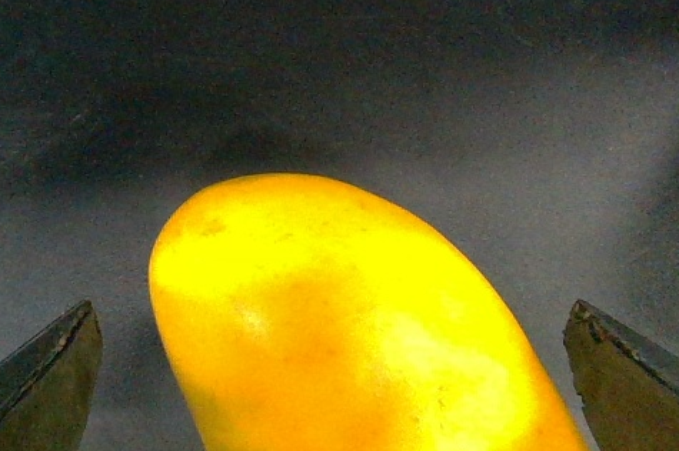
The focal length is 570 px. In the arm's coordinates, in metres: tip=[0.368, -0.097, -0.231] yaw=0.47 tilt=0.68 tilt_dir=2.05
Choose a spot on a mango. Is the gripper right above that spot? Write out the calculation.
Mango: at (362, 381)
Spot straight below the gripper: (319, 315)
Error right in the picture ≈ 0.005 m
Error up in the picture ≈ -0.008 m
Picture right, in the arm's axes = (cos(yaw), sin(yaw)) = (cos(0.47), sin(0.47)) = (0.892, 0.453)
Picture up, in the arm's axes = (-sin(yaw), cos(yaw)) = (-0.453, 0.892)
Move = error right × picture right + error up × picture up = 0.005 × (0.892, 0.453) + (-0.008) × (-0.453, 0.892) = (0.008, -0.005) m
New position = tip + move = (0.368, -0.097) + (0.008, -0.005) = (0.376, -0.102) m
Length of the move = √(0.008² + (-0.005)²) = 0.009 m
Lined up (within 0.02 m)? 0.009 < 0.02, so yes
